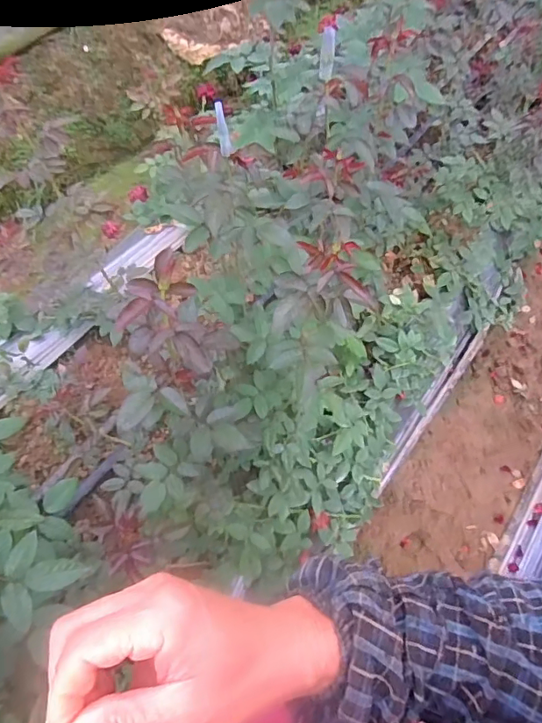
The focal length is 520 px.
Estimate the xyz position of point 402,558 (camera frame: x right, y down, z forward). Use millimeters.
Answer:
(316, 474, 1250)

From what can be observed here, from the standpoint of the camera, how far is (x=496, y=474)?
4.530 feet

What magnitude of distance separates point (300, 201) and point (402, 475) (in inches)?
32.15

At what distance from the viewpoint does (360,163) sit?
0.694 m

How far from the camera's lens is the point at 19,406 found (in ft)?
3.534

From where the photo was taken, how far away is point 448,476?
4.453ft

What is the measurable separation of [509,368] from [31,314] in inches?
51.65

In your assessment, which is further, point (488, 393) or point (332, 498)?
point (488, 393)

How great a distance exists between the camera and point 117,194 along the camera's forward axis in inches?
79.56

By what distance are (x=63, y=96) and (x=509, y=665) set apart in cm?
205.9

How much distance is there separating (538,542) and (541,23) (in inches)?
52.03

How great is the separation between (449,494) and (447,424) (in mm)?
190

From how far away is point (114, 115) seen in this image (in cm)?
194.7

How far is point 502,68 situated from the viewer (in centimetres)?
142.5

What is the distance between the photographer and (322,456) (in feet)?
3.398

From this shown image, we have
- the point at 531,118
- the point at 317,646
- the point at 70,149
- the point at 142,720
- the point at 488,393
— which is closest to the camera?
the point at 142,720

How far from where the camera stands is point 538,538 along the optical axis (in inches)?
49.42

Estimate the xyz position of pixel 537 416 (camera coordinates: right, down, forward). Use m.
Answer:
(0.762, 0.157, 1.486)

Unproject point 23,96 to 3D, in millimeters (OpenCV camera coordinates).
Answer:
(-841, -900, 1761)

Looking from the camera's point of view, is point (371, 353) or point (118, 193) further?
point (118, 193)

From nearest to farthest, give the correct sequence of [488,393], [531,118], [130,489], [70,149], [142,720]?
[142,720]
[130,489]
[531,118]
[488,393]
[70,149]

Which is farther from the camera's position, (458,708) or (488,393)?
(488,393)

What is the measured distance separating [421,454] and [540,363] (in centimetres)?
51.8
